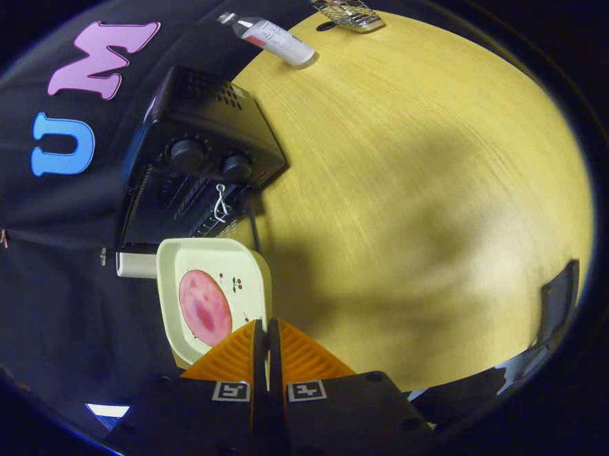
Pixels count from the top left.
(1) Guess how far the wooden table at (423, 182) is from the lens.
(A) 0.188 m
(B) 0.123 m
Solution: A
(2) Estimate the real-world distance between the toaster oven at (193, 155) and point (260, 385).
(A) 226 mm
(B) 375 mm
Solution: A
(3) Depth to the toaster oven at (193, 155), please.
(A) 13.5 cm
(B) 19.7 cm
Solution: B
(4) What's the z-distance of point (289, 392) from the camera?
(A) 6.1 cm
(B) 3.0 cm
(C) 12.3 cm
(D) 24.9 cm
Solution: A
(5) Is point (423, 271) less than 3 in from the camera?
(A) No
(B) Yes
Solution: A
